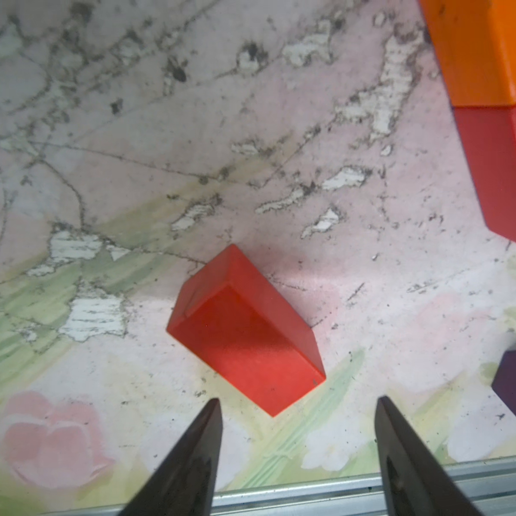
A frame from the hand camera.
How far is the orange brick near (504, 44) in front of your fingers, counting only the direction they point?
About 3.3 cm.
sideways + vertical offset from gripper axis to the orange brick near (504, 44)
You'd move 5.6 cm right and 10.0 cm up.
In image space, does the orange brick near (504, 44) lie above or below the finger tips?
The orange brick near (504, 44) appears above the finger tips in the image.
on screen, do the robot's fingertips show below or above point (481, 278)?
The robot's fingertips appear below point (481, 278) in the camera image.
